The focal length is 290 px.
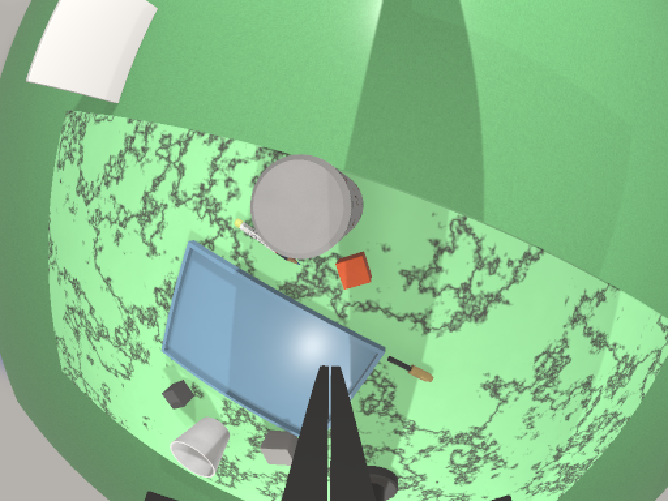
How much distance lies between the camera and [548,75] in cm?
69.3

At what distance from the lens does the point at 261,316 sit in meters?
0.323

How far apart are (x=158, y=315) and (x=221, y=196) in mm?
204

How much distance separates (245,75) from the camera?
0.876 metres

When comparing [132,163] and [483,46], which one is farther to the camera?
[483,46]

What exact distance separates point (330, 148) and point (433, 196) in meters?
0.356

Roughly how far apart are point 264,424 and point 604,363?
1.661ft

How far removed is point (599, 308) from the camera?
0.254m

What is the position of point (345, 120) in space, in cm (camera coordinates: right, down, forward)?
(3.5, -41.1, 85.3)

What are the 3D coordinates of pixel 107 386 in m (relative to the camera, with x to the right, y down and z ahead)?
(-0.475, 0.286, 0.428)

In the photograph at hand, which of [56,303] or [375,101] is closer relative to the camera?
[56,303]

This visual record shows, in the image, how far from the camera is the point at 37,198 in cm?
121.5

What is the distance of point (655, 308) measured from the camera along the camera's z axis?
2.362 ft

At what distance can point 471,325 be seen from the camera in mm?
288

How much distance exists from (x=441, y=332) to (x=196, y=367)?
330 millimetres

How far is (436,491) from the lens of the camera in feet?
1.108

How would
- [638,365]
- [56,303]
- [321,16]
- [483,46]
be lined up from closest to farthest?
[638,365] → [56,303] → [483,46] → [321,16]
